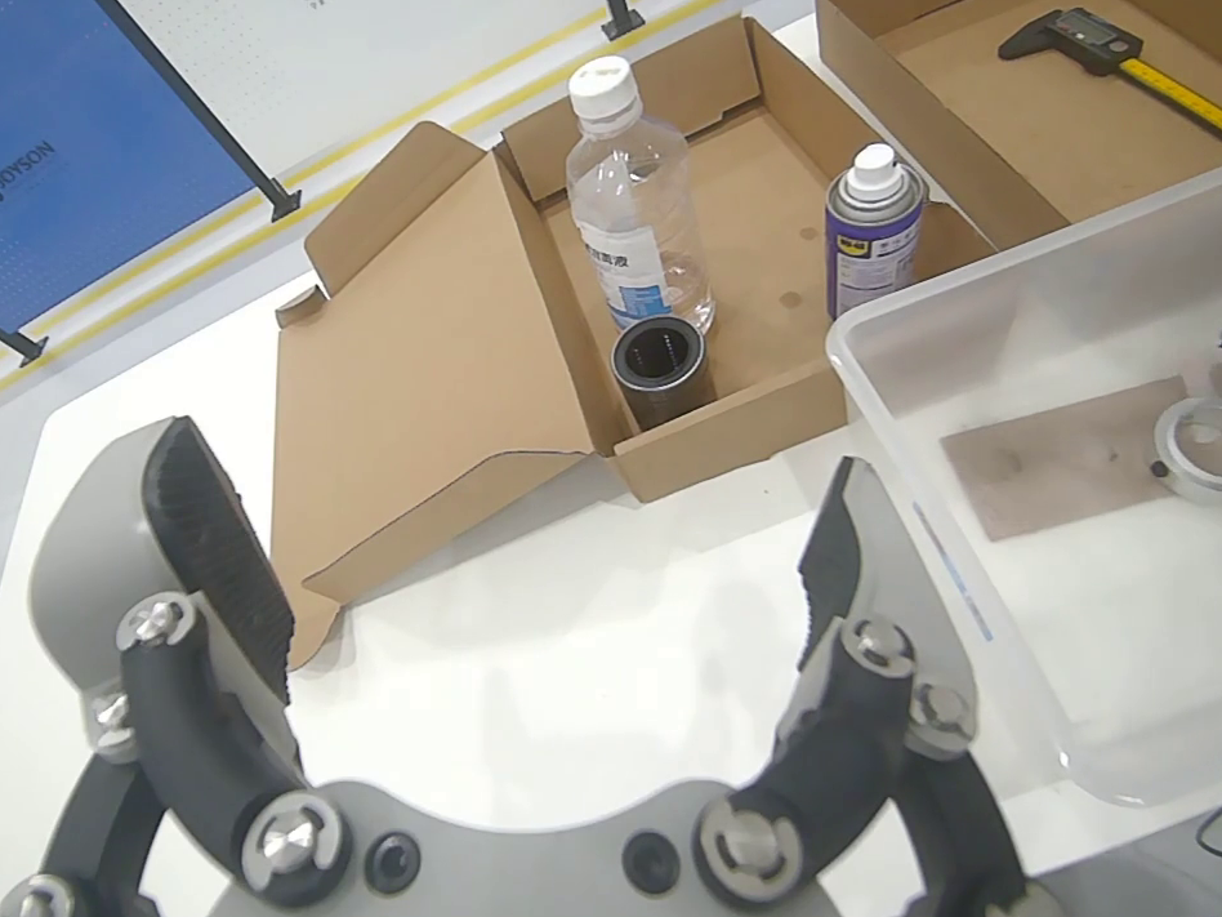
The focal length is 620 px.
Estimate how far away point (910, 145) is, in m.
0.408
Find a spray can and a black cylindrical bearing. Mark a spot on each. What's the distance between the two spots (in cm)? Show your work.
Spray can: pixel (870, 226), depth ~ 29.2 cm
Black cylindrical bearing: pixel (667, 369), depth ~ 34.7 cm
Difference in the image plane ~ 10.7 cm
Depth difference = 34.7 - 29.2 = 5.5 cm
Total distance = sqrt(difference in the image plane**2 + depth difference**2) = sqrt(10.7**2 + 5.5**2) = 12.0 cm
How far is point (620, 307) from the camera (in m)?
0.380
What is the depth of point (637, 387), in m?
0.322
